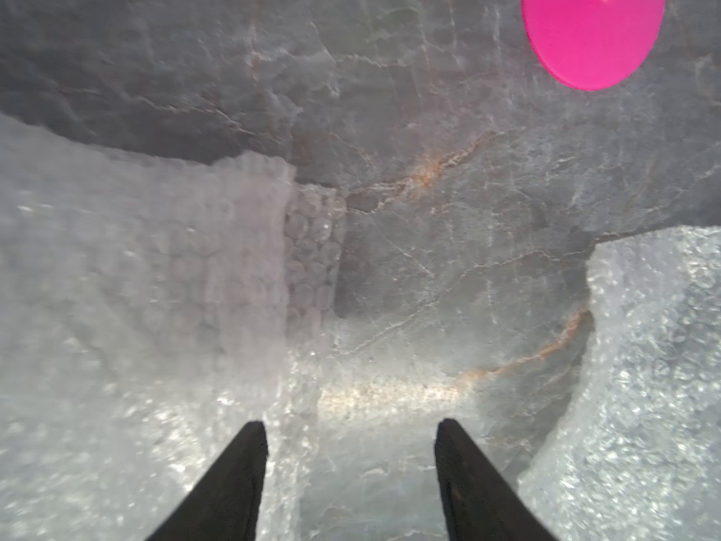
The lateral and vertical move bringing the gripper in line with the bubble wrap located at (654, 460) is 0.192 meters right and 0.097 meters down.
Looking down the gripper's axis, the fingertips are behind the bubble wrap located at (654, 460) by 0.053 meters.
